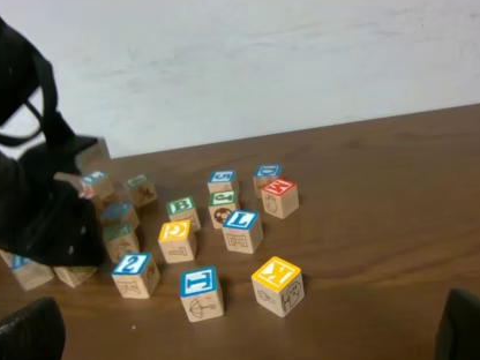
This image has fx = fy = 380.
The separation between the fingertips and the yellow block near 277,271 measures 21.0 centimetres.
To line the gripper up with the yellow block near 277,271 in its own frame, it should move 2.5 centimetres right and 11.1 centimetres down.
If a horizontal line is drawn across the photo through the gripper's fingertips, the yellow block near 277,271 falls above it.
